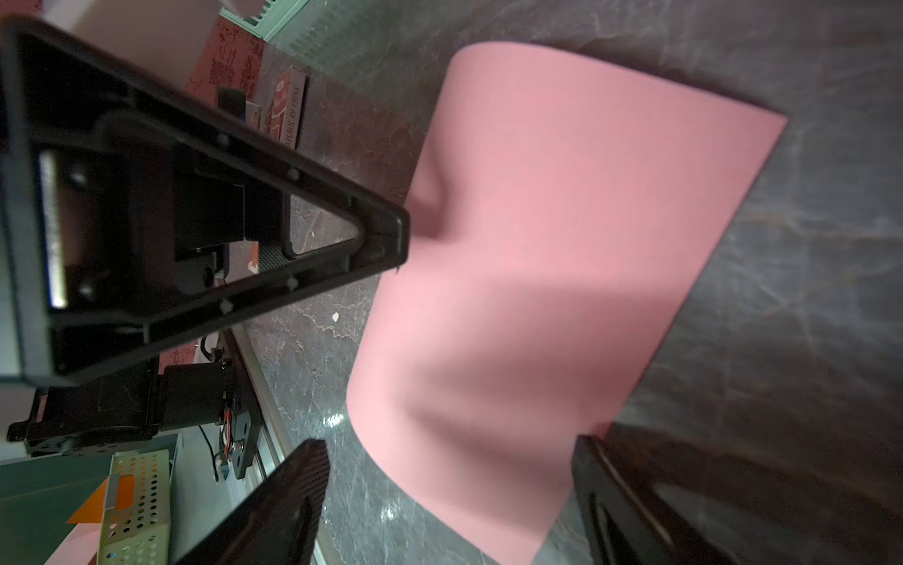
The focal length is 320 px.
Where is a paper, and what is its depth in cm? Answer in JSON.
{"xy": [588, 169], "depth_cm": 9.6}
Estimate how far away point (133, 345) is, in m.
0.07
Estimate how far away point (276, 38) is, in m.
0.42
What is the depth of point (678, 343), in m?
0.08
